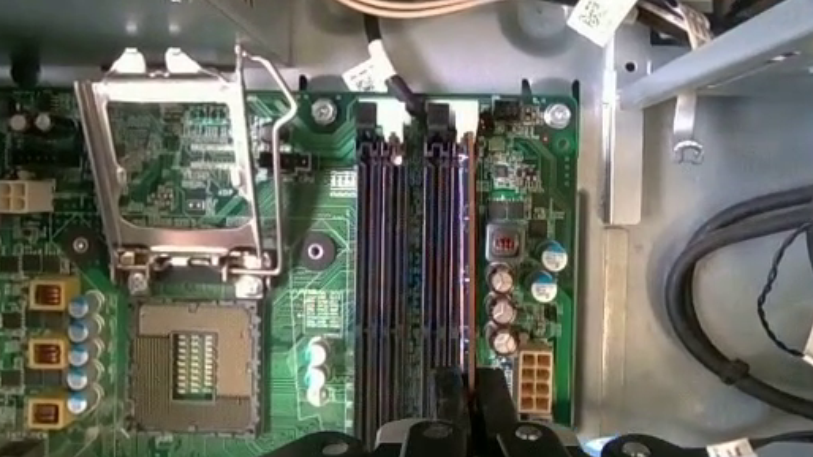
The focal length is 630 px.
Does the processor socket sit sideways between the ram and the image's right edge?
No.
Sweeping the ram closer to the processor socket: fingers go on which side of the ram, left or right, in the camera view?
Right.
